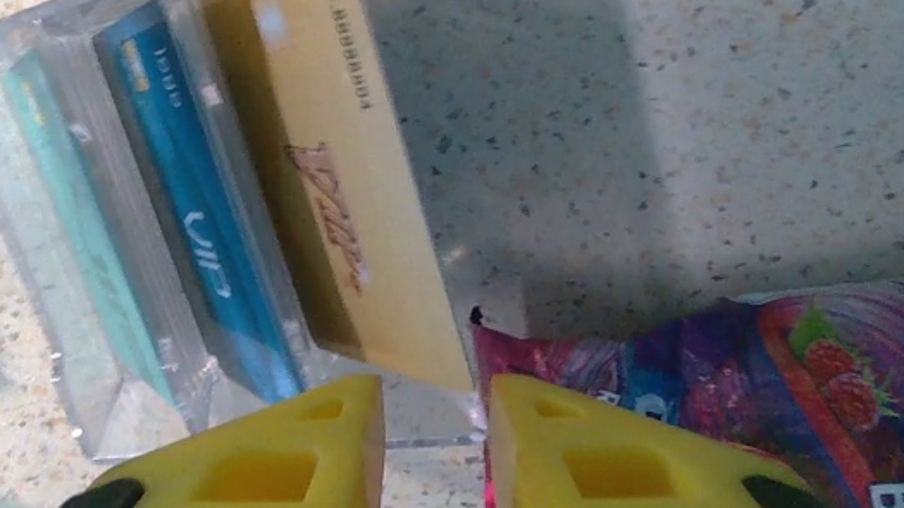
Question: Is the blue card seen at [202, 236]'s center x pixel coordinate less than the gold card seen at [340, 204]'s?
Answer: yes

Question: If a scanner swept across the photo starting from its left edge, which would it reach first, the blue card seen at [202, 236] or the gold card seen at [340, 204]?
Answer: the blue card

